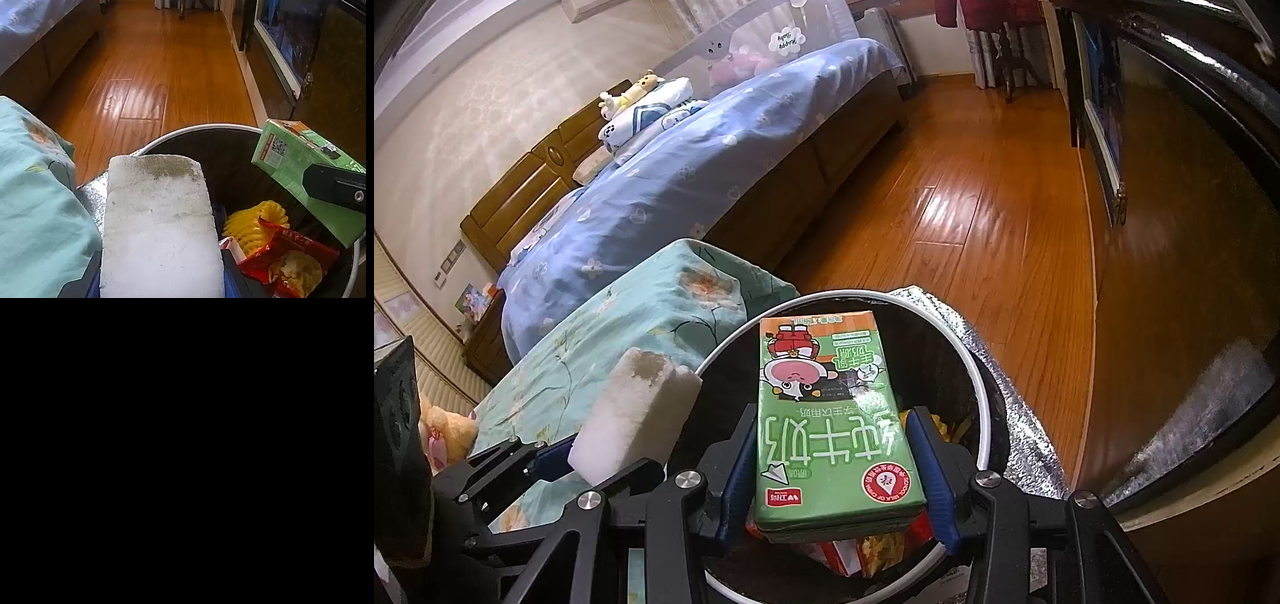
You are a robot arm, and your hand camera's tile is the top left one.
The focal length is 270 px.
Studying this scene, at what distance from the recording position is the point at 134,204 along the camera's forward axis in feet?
0.373

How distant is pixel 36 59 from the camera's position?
880 millimetres

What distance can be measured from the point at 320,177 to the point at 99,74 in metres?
1.270

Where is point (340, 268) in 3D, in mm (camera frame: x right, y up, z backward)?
(127, -89, -175)

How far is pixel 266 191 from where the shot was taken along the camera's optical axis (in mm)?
282

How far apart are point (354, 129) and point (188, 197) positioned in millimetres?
353

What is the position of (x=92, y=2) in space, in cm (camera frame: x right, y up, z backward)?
(-49.6, 86.7, -136.0)

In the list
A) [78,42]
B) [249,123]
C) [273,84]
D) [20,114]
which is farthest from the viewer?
[78,42]

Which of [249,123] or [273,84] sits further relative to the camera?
[249,123]

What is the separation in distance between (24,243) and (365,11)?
481 millimetres

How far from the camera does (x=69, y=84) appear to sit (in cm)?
118.6

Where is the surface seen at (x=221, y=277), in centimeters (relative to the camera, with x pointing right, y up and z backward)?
(1.5, -4.8, -9.4)

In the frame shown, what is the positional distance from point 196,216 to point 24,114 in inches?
9.63

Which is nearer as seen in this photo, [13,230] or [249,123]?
[13,230]

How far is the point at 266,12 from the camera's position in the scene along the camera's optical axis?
0.901 m

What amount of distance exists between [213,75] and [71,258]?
1.215m

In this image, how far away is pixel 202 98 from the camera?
44.22 inches

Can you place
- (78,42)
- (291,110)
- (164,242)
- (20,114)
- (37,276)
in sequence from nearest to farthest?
1. (164,242)
2. (37,276)
3. (20,114)
4. (291,110)
5. (78,42)

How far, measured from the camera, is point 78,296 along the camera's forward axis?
0.248ft

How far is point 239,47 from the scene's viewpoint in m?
1.156

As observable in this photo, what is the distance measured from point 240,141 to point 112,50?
4.559 feet

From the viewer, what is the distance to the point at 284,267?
201 millimetres

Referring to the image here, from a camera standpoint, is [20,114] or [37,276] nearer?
[37,276]
